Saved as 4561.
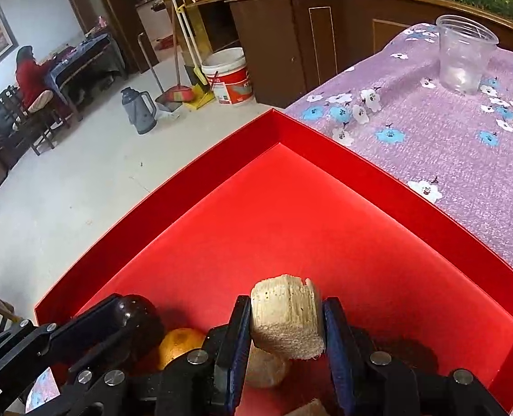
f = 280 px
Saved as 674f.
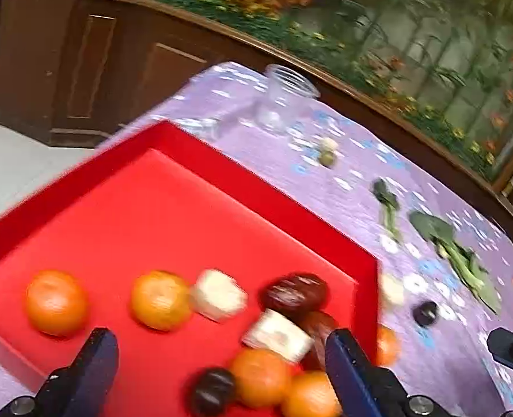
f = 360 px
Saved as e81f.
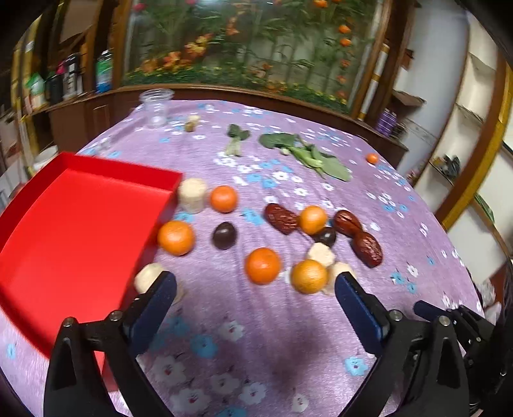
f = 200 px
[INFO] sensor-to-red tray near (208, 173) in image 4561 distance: 0.197 m.
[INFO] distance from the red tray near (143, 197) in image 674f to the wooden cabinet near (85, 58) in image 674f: 1.327 m.
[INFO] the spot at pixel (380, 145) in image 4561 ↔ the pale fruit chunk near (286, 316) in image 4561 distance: 0.182 m.
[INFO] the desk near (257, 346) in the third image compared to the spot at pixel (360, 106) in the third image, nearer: The desk near (257, 346) in the third image.
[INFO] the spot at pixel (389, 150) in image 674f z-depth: 0.746 m.
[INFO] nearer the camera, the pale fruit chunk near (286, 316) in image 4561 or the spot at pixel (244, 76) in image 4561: The pale fruit chunk near (286, 316) in image 4561.
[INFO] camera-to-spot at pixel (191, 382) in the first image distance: 0.065 m.
